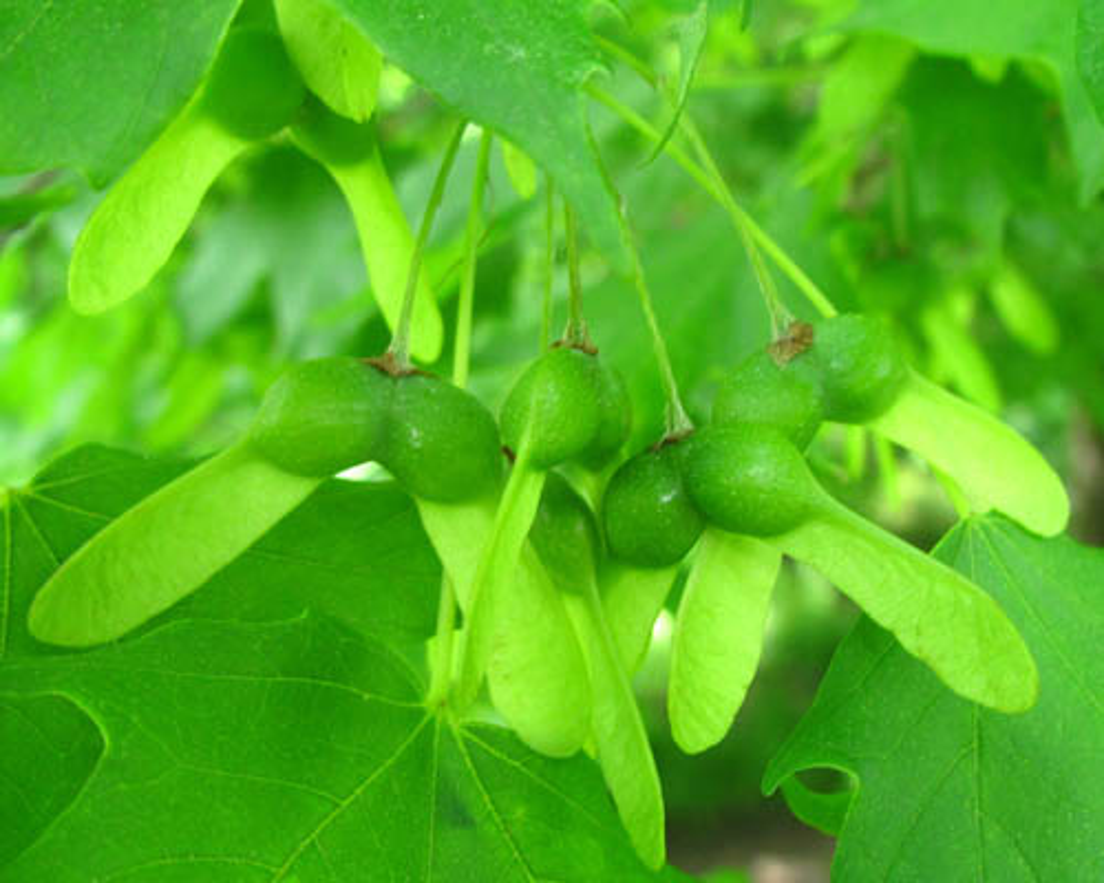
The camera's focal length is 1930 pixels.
| camera-to-leaf stem at (462, 380) distance (inches) | 5.1 |
